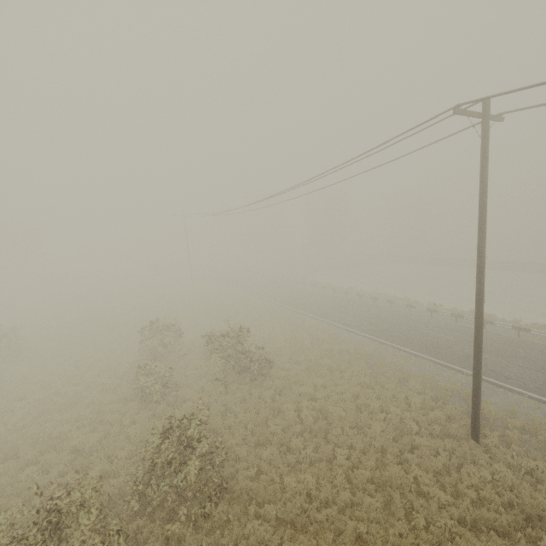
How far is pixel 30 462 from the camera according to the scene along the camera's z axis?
1113cm

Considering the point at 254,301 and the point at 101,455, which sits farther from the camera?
the point at 254,301

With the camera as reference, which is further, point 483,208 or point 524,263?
point 524,263

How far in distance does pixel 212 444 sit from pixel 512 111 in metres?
16.6

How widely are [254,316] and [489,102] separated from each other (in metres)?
23.4

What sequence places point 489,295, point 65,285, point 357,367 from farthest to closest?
point 65,285 → point 489,295 → point 357,367

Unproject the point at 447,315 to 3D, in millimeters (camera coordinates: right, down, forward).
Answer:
(14509, 3512, 22703)

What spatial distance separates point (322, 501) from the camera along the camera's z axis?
881 centimetres

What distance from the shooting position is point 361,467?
392 inches

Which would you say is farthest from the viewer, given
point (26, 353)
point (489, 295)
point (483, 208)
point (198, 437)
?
point (489, 295)

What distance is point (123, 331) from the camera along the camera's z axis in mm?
25812

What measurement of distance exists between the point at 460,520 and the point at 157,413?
13.0 m

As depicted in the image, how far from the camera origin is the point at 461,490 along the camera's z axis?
877 centimetres

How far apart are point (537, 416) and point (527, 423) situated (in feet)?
2.73

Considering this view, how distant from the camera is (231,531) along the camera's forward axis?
7.93 m

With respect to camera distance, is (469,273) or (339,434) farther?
(469,273)

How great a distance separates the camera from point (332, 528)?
8016mm

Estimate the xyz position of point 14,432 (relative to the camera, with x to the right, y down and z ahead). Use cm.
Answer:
(-1269, 780, 1338)

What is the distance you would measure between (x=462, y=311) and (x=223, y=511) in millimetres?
24783
